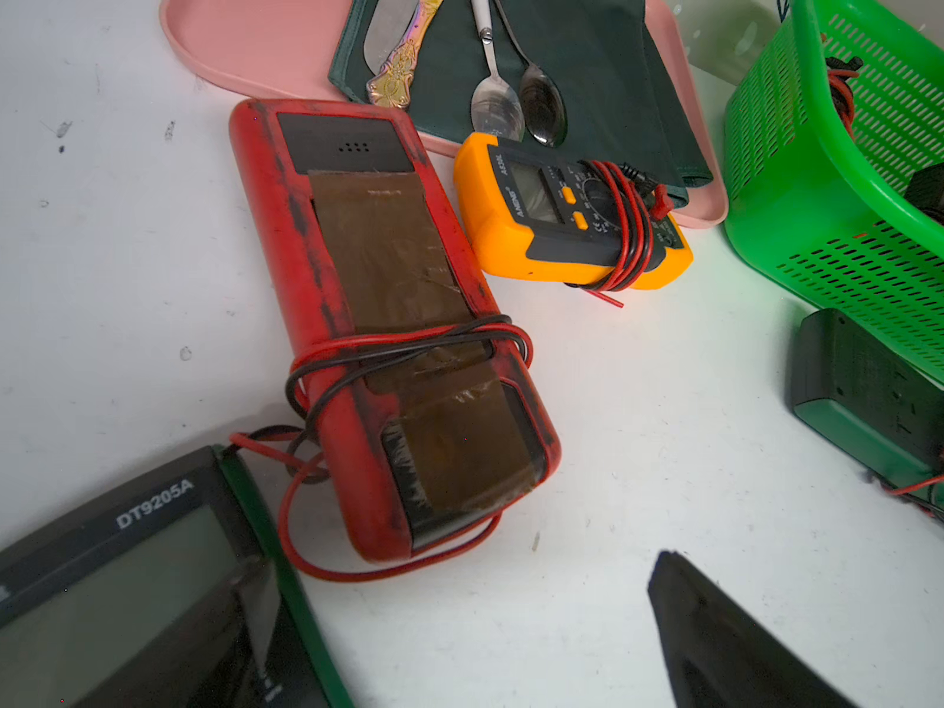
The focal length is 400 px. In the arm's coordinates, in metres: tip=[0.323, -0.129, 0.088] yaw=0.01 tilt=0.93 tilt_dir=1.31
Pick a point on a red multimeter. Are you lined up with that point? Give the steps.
Red multimeter: at (438, 441)
Where the gripper would land if it went straight down: (425, 561)
Gap right in the picture ≈ 0.001 m
Gap up in the picture ≈ 0.035 m
Picture right, in the arm's axes = (cos(yaw), sin(yaw)) = (cos(0.01), sin(0.01)) = (1.000, 0.010)
Picture up, in the arm's axes = (-sin(yaw), cos(yaw)) = (-0.010, 1.000)
Move = gap right · picture right + gap up · picture up = 0.001 · (1.000, 0.010) + 0.035 · (-0.010, 1.000) = (0.001, 0.035) m
Goal = tip + move = (0.323, -0.129) + (0.001, 0.035) = (0.324, -0.094) m
Length of the move = √(0.001² + 0.035²) = 0.035 m
Lined up (within 0.02 m)? 0.035 ≥ 0.02, so no
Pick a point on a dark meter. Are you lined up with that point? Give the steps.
Dark meter: at (143, 603)
Where the gripper would land if it went straight down: (425, 561)
Gap right in the picture ≈ -0.079 m
Gap up in the picture ≈ -0.009 m
Picture right, in the arm's axes = (cos(yaw), sin(yaw)) = (cos(0.01), sin(0.01)) = (1.000, 0.010)
Picture up, in the arm's axes = (-sin(yaw), cos(yaw)) = (-0.010, 1.000)
Move = gap right · picture right + gap up · picture up = -0.079 · (1.000, 0.010) + (-0.009) · (-0.010, 1.000) = (-0.079, -0.010) m
Goal = tip + move = (0.323, -0.129) + (-0.079, -0.010) = (0.244, -0.139) m
Length of the move = √((-0.079)² + (-0.010)²) = 0.080 m
Lined up (within 0.02 m)? 0.080 ≥ 0.02, so no
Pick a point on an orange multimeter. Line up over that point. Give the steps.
Orange multimeter: at (537, 207)
Where the gripper would land if it went straight down: (425, 561)
Gap right in the picture ≈ 0.047 m
Gap up in the picture ≈ 0.143 m
Picture right, in the arm's axes = (cos(yaw), sin(yaw)) = (cos(0.01), sin(0.01)) = (1.000, 0.010)
Picture up, in the arm's axes = (-sin(yaw), cos(yaw)) = (-0.010, 1.000)
Move = gap right · picture right + gap up · picture up = 0.047 · (1.000, 0.010) + 0.143 · (-0.010, 1.000) = (0.046, 0.143) m
Goal = tip + move = (0.323, -0.129) + (0.046, 0.143) = (0.369, 0.014) m
Length of the move = √(0.046² + 0.143²) = 0.150 m
Lined up before the move (within 0.02 m)? 0.150 ≥ 0.02, so no
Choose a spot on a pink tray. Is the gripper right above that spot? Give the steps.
Pink tray: at (257, 48)
Where the gripper would land if it went straight down: (425, 561)
Gap right in the picture ≈ -0.099 m
Gap up in the picture ≈ 0.243 m
Picture right, in the arm's axes = (cos(yaw), sin(yaw)) = (cos(0.01), sin(0.01)) = (1.000, 0.010)
Picture up, in the arm's axes = (-sin(yaw), cos(yaw)) = (-0.010, 1.000)
Move = gap right · picture right + gap up · picture up = -0.099 · (1.000, 0.010) + 0.243 · (-0.010, 1.000) = (-0.101, 0.242) m
Goal = tip + move = (0.323, -0.129) + (-0.101, 0.242) = (0.222, 0.113) m
Length of the move = √((-0.101)² + 0.242²) = 0.262 m
Lined up (within 0.02 m)? 0.262 ≥ 0.02, so no
